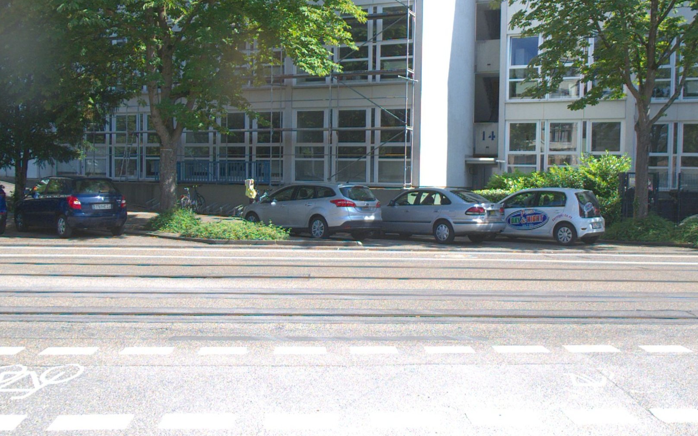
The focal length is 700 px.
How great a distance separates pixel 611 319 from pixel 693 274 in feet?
16.5

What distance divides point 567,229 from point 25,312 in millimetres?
13845

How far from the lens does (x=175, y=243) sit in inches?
665

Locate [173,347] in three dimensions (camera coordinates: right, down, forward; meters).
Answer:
(-1.67, 1.17, 6.70)

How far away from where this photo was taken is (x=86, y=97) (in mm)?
21435

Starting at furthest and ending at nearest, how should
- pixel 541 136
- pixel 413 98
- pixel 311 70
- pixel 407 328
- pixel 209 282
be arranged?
pixel 541 136
pixel 413 98
pixel 311 70
pixel 209 282
pixel 407 328

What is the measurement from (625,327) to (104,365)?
17.6 feet

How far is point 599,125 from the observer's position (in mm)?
34265

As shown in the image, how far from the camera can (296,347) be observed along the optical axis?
670 cm

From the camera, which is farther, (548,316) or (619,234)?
(619,234)

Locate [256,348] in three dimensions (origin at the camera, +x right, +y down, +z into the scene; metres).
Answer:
(-0.88, 1.18, 6.71)

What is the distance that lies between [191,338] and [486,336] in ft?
9.77

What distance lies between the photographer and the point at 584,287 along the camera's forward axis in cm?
1035

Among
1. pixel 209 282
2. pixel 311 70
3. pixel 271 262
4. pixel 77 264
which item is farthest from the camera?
pixel 311 70

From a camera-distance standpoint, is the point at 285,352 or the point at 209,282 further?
the point at 209,282

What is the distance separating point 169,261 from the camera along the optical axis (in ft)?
42.8

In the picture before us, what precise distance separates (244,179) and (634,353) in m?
24.3

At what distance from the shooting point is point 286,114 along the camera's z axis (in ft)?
93.2

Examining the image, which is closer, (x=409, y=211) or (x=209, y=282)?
(x=209, y=282)

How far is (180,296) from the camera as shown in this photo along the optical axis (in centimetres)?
920

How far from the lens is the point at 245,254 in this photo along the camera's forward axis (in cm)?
1497

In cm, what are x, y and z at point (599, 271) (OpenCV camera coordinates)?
(445, 91, 1228)

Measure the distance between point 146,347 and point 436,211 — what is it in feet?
41.0
